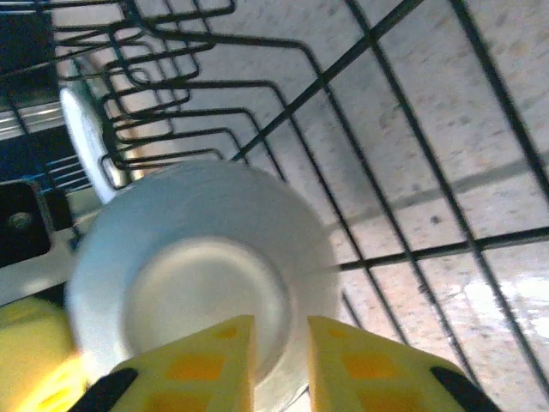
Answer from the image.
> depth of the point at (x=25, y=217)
17.2 centimeters
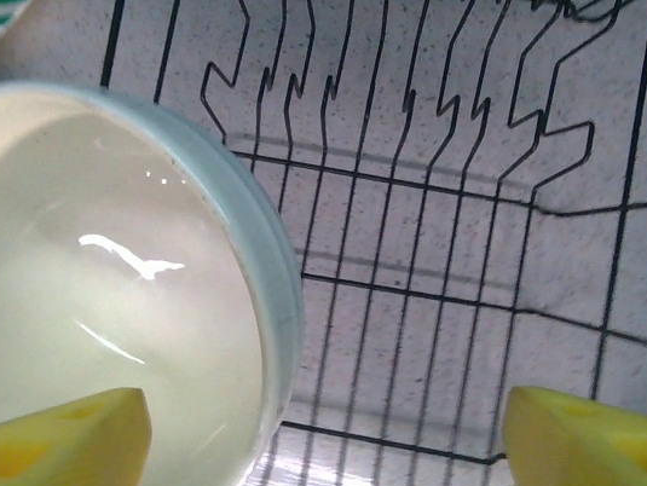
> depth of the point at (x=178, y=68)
37.9 centimeters
